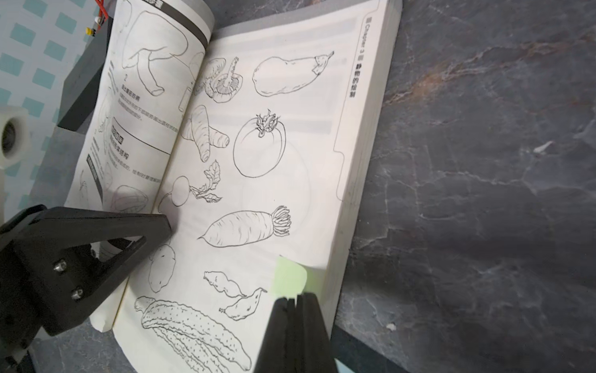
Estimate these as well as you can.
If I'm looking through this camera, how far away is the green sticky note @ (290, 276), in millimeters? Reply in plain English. Relative to the camera, the green sticky note @ (290, 276) sits at a depth of 139 mm.
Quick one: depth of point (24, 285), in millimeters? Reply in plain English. The z-distance from the camera to point (24, 285) is 163 mm.
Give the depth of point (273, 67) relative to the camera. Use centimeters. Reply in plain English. The distance from the camera to point (273, 67) is 19 cm.
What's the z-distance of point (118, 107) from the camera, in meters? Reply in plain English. The distance from the camera to point (118, 107) is 0.21 m.
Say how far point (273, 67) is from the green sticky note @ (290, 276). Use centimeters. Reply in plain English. The distance of point (273, 67) from the green sticky note @ (290, 276) is about 13 cm.
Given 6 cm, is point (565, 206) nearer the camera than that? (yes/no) No.
